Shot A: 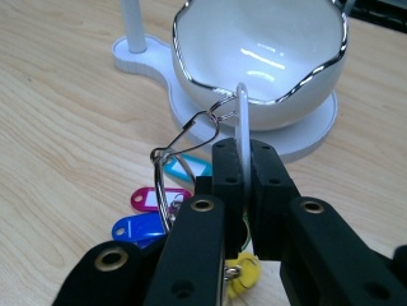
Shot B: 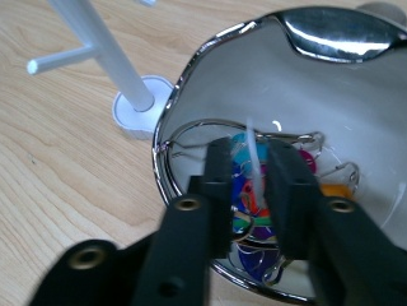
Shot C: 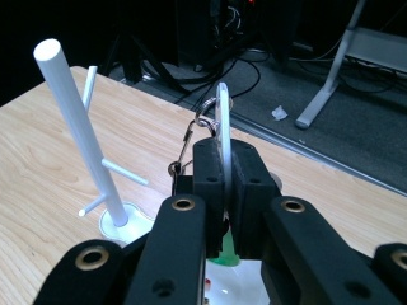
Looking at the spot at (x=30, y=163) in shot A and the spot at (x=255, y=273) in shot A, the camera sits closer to the spot at (x=255, y=273) in shot A.
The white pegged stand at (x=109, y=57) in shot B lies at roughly 19.2 cm from the camera.
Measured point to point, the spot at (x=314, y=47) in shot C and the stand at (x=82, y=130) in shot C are 198.3 cm apart.
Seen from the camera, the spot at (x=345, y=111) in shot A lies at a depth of 27.8 cm.
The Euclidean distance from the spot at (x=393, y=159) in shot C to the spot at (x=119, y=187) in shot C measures 130.0 cm.
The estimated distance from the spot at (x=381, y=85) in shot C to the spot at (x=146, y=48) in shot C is 136.7 cm.
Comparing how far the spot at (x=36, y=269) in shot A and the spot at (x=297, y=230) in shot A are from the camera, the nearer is the spot at (x=297, y=230) in shot A.
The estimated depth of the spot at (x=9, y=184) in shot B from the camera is 26.9 cm.
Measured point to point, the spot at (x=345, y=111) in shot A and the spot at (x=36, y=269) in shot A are 29.9 cm apart.
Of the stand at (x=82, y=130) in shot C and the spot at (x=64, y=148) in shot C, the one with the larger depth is the spot at (x=64, y=148) in shot C.
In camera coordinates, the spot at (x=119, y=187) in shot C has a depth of 42.8 cm.
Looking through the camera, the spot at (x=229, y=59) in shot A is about 26.2 cm away.
